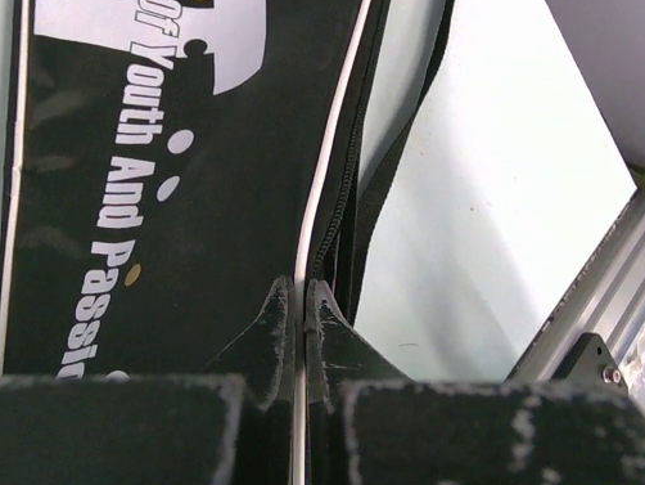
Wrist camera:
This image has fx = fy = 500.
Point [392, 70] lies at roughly twelve inches from the camera.
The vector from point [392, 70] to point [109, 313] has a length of nine inches.
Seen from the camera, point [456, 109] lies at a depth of fourteen inches.
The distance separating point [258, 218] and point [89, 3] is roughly five inches.
